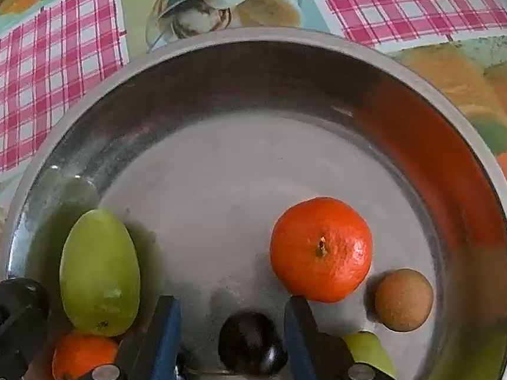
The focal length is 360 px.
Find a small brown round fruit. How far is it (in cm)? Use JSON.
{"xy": [406, 293], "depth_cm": 12.5}
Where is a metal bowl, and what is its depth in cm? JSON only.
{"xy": [199, 142], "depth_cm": 17.0}
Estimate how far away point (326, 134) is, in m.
0.158
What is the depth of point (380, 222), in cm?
14.8
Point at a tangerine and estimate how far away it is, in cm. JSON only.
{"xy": [320, 243], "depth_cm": 12.0}
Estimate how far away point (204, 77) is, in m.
0.156
